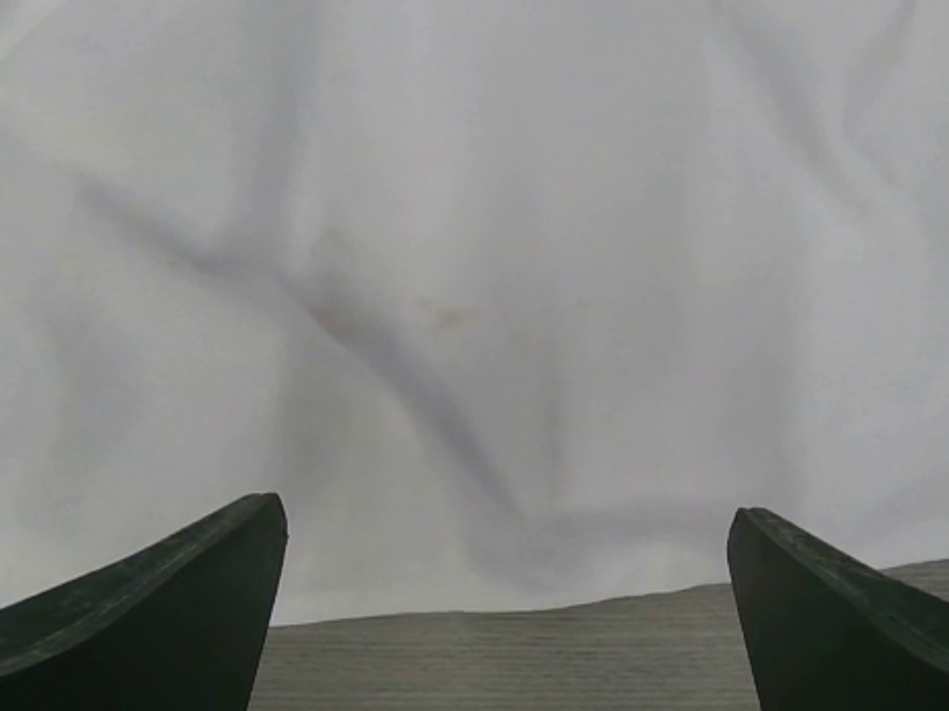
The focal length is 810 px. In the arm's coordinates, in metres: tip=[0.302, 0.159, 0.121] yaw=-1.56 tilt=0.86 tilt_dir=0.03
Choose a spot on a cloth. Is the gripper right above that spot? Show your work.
Cloth: at (535, 255)
Where the gripper would land: (516, 483)
Gap right in the image ≈ 0.006 m
Gap up in the image ≈ 0.071 m
Image right, in the arm's axes = (cos(yaw), sin(yaw)) = (cos(-1.56), sin(-1.56)) = (0.011, -1.000)
Image up, in the arm's axes = (-sin(yaw), cos(yaw)) = (1.000, 0.011)
Move = gap right × image right + gap up × image up = 0.006 × (0.011, -1.000) + 0.071 × (1.000, 0.011) = (0.071, -0.005) m
Goal = tip + move = (0.302, 0.159) + (0.071, -0.005) = (0.373, 0.154) m
Length of the move = √(0.071² + (-0.005)²) = 0.071 m
Lined up (within 0.02 m)? 0.071 ≥ 0.02, so no
